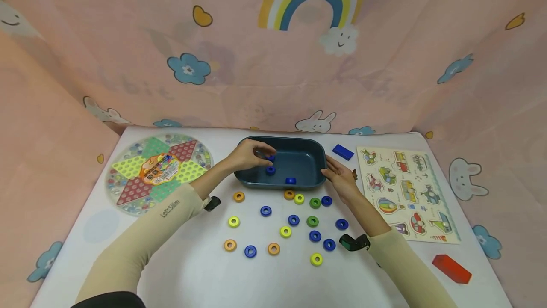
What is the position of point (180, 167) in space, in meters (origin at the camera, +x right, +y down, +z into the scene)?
(-0.259, 0.041, 0.570)

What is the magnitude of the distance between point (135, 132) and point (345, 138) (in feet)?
2.243

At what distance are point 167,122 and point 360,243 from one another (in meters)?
0.638

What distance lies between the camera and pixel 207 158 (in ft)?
1.976

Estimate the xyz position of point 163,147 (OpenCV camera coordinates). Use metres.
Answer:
(-0.330, -0.023, 0.611)

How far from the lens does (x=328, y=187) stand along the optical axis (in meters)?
0.579

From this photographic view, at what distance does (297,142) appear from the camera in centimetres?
63.1

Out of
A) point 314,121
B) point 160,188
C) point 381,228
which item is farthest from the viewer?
point 314,121

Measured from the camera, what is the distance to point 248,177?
0.583m

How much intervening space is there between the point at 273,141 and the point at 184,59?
0.336 metres

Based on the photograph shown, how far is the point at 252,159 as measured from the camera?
1.474 feet

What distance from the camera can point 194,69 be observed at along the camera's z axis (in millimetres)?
429

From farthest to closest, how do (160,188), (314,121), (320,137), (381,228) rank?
(320,137), (314,121), (160,188), (381,228)

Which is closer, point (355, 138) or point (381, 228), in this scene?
point (381, 228)

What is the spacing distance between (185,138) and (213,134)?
0.090 metres

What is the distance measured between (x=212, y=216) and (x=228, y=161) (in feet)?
0.627

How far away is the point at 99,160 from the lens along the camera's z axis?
562 millimetres

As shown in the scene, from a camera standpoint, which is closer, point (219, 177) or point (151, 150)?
point (219, 177)

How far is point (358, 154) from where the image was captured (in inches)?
25.28

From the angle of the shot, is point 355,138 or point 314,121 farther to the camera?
point 355,138

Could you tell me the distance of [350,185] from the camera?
0.458 m

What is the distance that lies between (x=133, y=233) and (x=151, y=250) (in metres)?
0.045

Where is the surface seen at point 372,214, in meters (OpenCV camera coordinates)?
(0.205, 0.136, 0.412)
